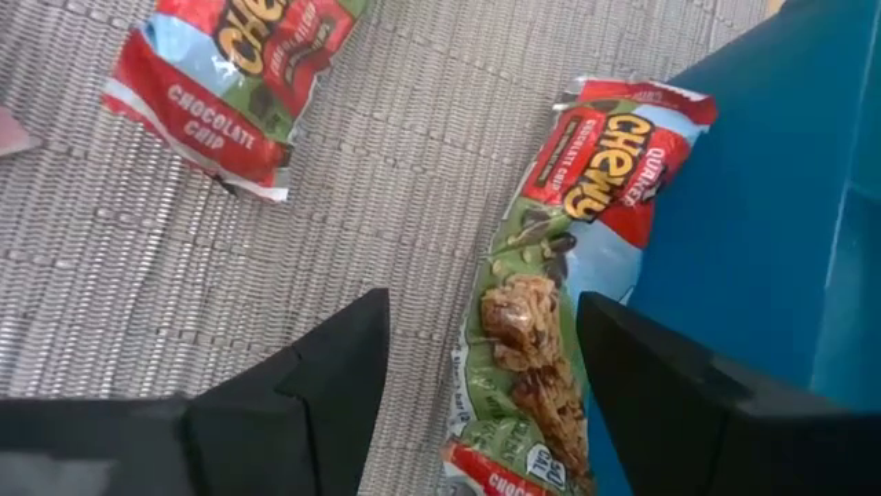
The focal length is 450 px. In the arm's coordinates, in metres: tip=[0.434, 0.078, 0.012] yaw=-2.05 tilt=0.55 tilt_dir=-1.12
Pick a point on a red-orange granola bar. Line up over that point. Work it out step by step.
Red-orange granola bar: at (544, 317)
Spot straight below the gripper: (462, 319)
Error right in the image ≈ 0.017 m
Error up in the image ≈ 0.001 m
Image right, in the arm's axes = (cos(yaw), sin(yaw)) = (cos(-2.05), sin(-2.05)) = (-0.461, -0.887)
Image up, in the arm's axes = (-sin(yaw), cos(yaw)) = (0.887, -0.461)
Move = error right × image right + error up × image up = 0.017 × (-0.461, -0.887) + 0.001 × (0.887, -0.461) = (-0.007, -0.016) m
Target = tip + move = (0.434, 0.078) + (-0.007, -0.016) = (0.427, 0.062) m
Distance to move = √((-0.007)² + (-0.016)²) = 0.017 m
Lined up already (within 0.02 m)? 0.017 < 0.02, so yes
